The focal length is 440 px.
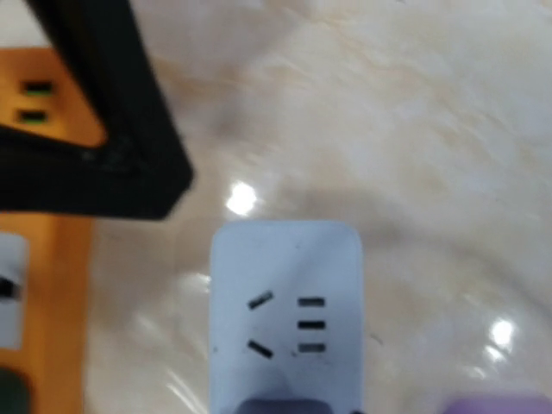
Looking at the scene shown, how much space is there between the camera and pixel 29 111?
0.412 feet

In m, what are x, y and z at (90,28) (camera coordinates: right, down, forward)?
(-0.030, -0.029, 0.066)

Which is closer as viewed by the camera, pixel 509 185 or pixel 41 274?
pixel 41 274

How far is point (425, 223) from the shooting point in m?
0.153

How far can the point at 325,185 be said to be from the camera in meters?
0.155

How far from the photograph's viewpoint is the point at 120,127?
8.7 centimetres

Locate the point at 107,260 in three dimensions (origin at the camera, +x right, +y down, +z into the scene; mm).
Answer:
(-58, 19, 150)

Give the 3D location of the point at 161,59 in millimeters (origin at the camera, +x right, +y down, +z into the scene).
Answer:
(-42, -57, 162)

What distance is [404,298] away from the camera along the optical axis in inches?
5.84

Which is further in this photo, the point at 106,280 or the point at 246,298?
the point at 106,280

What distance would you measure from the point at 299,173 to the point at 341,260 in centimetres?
4.4

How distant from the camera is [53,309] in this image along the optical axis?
0.123 metres

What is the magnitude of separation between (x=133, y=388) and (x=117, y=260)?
0.149ft

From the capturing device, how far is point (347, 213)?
15.3 centimetres

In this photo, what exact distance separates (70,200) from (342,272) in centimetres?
7.4

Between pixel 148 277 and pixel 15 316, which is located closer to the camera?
pixel 15 316

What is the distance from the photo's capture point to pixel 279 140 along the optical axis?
0.157 m

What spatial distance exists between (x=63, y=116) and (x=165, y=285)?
0.214ft

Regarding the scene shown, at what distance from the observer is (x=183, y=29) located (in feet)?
0.539

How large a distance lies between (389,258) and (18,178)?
11.9 cm
